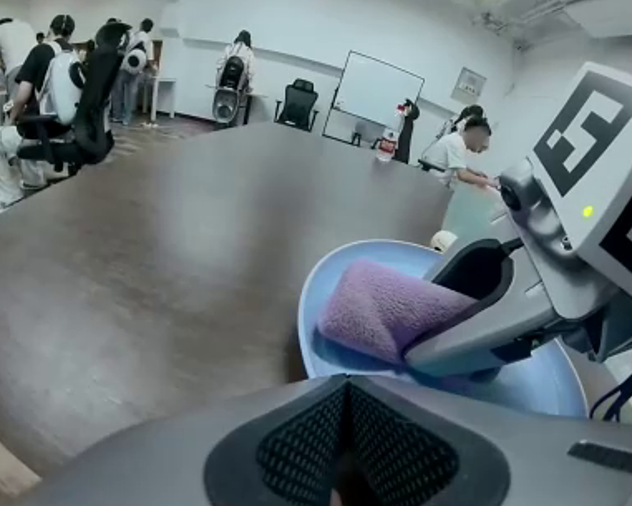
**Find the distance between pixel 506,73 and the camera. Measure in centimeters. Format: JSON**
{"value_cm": 325.3}

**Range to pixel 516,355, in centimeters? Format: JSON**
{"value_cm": 10.1}

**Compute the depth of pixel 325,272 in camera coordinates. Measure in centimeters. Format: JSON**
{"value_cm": 19.2}

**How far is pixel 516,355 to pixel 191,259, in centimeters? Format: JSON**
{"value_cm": 24.5}

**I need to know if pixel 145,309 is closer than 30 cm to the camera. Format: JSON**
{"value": true}

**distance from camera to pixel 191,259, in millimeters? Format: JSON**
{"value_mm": 213}

